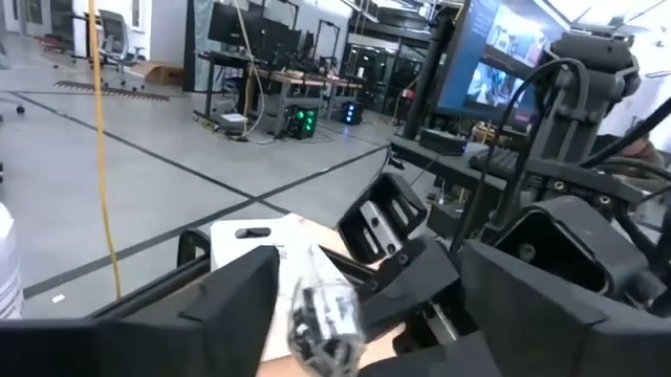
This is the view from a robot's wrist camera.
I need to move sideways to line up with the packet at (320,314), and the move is 0.016 m to the left.
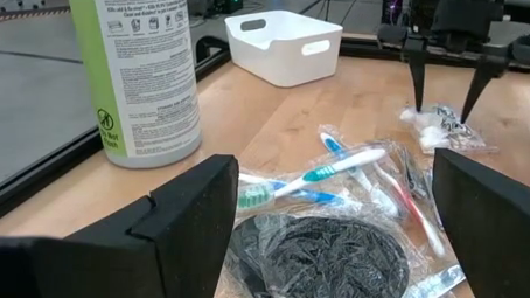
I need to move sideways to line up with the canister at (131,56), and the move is 0.167 m to the left.
